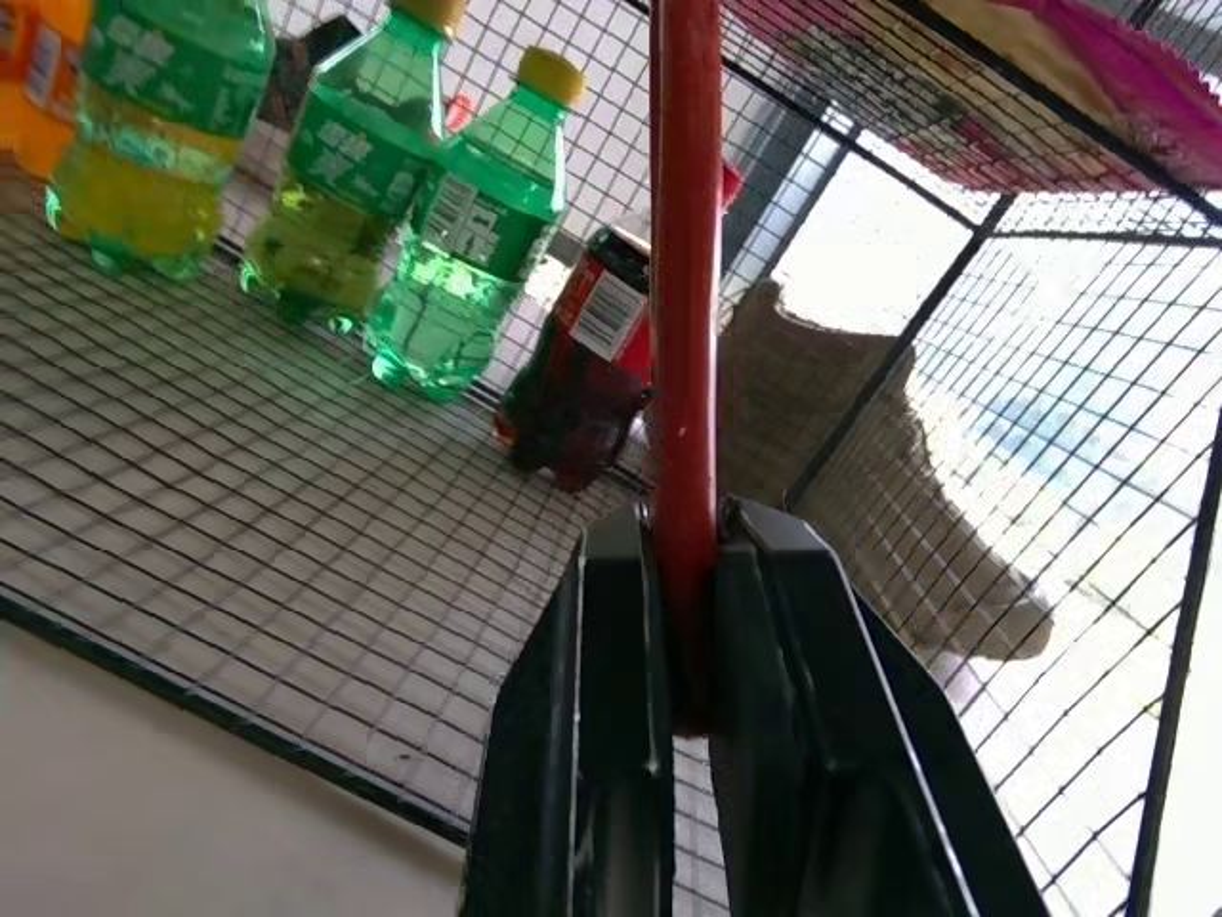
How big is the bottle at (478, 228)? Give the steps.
Real size ~ 14.5 cm
Edge pixels: (403, 380), (563, 59)
Size in the image = sqrt((563 - 403)**2 + (380 - 59)**2) = 359 px
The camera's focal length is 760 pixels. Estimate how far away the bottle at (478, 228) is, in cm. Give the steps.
Distance = focal length * real size / size in the image = 760 * 14.5 / 359 = 30.7 cm
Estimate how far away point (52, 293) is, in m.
0.248
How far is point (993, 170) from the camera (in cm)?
25.2
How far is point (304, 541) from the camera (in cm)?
20.9
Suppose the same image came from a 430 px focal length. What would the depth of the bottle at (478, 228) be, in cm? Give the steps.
Distance = focal length * real size / size in the image = 430 * 14.5 / 359 = 17.4 cm
